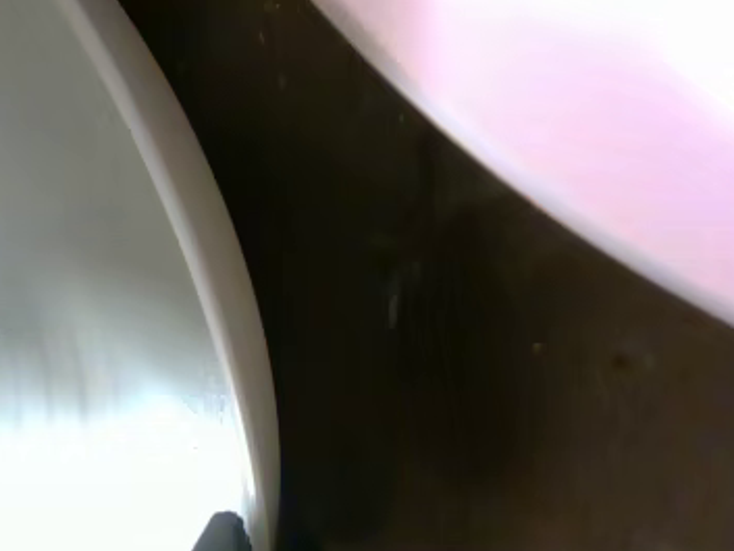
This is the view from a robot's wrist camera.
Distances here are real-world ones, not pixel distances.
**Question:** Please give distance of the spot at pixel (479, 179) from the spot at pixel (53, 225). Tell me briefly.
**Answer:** Straight line: 5.7 cm.

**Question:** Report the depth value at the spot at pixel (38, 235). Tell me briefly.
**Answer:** 9.1 cm, roughly.

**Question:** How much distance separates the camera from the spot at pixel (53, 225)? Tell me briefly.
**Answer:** I'd say 9.0 cm.

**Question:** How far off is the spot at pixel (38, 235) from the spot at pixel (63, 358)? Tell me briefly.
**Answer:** The distance is about 1.9 cm.

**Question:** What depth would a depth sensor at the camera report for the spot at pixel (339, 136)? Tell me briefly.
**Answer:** I'd estimate 8.3 cm.

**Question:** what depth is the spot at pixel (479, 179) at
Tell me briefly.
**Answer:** Roughly 8.0 cm from the viewpoint.

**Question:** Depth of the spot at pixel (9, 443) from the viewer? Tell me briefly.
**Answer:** About 10.5 cm.

